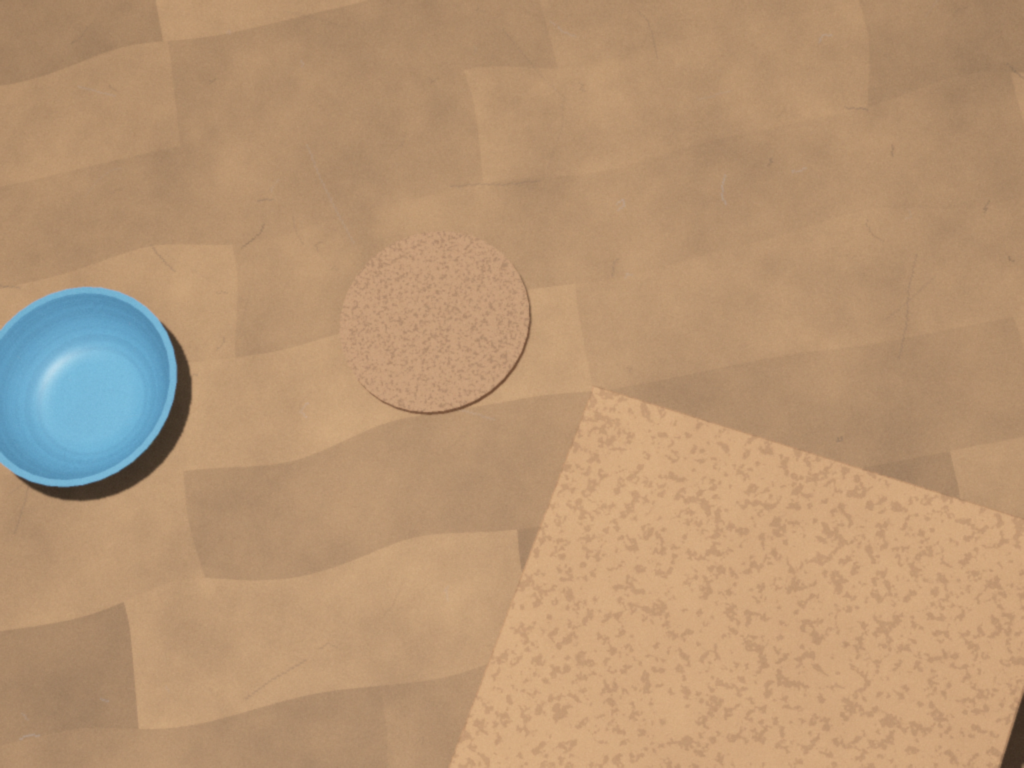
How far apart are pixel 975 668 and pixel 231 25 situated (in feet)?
1.508

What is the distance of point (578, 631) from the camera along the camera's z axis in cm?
84.5

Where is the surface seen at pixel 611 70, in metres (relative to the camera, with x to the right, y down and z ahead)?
(0.045, -0.143, 0.960)

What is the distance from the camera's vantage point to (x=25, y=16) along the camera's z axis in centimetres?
102.2

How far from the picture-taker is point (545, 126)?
3.137ft

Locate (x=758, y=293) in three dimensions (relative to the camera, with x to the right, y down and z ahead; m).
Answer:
(0.107, -0.039, 0.913)

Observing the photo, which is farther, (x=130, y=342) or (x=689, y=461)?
(x=130, y=342)

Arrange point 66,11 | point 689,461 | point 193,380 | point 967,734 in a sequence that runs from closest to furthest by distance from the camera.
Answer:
point 967,734 → point 689,461 → point 193,380 → point 66,11

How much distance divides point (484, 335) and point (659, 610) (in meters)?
0.156

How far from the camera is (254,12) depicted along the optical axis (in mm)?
1001

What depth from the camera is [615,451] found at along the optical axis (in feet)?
2.845

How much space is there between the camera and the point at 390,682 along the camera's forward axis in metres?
0.884

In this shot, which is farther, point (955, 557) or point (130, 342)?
point (130, 342)

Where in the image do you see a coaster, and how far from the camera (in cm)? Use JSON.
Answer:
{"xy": [435, 322], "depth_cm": 92.9}

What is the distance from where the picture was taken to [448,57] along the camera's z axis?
976 mm

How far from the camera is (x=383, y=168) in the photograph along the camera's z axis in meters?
0.963

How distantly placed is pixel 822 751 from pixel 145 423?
0.331 meters

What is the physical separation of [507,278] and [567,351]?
0.043m
